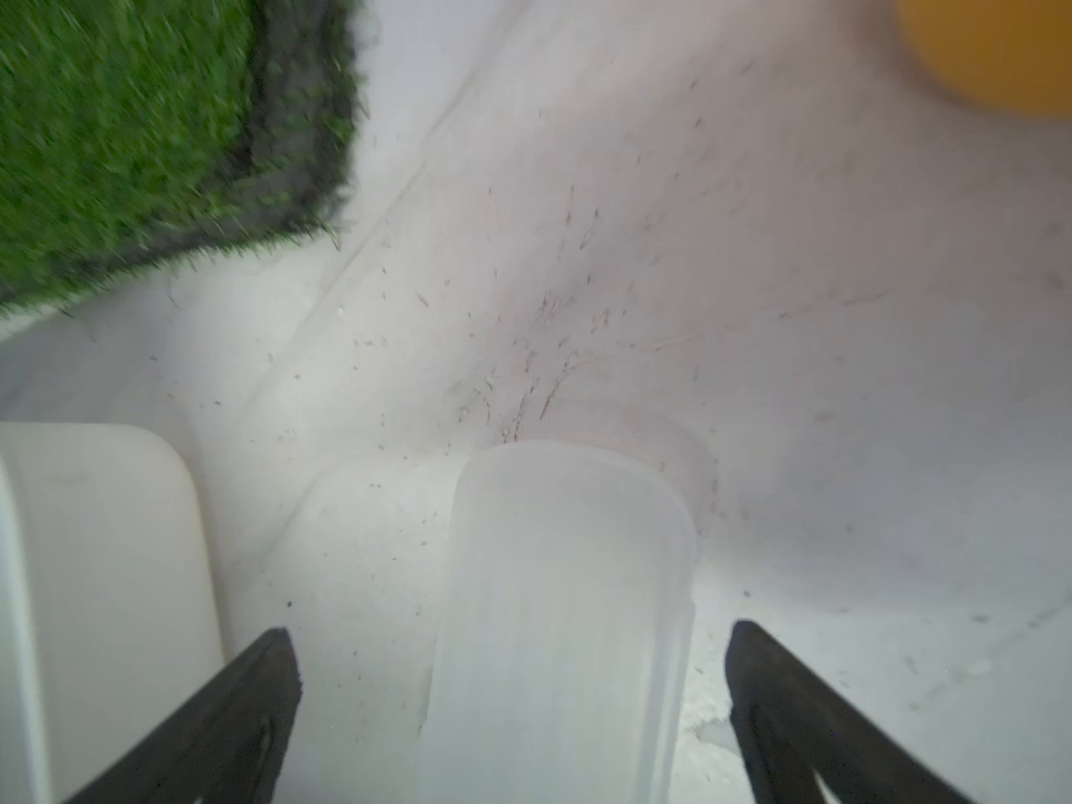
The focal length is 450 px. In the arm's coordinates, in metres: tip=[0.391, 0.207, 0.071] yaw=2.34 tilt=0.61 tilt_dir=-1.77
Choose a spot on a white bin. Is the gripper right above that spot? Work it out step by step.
White bin: pixel (46, 621)
Going straight down, the gripper lands at: (573, 562)
Offset right in the picture: about -0.150 m
Offset up in the picture: about -0.014 m
Picture right, in the arm's axes = (cos(yaw), sin(yaw)) = (cos(2.34), sin(2.34)) = (-0.696, 0.718)
Picture up, in the arm's axes = (-sin(yaw), cos(yaw)) = (-0.718, -0.696)
Move = offset right * picture right + offset up * picture up = -0.150 * (-0.696, 0.718) + (-0.014) * (-0.718, -0.696) = (0.114, -0.098) m
Goal = tip + move = (0.391, 0.207) + (0.114, -0.098) = (0.505, 0.109) m
Length of the move = sqrt(0.114^2 + (-0.098)^2) = 0.150 m
Lined up (within 0.02 m)? 0.150 >= 0.02, so no
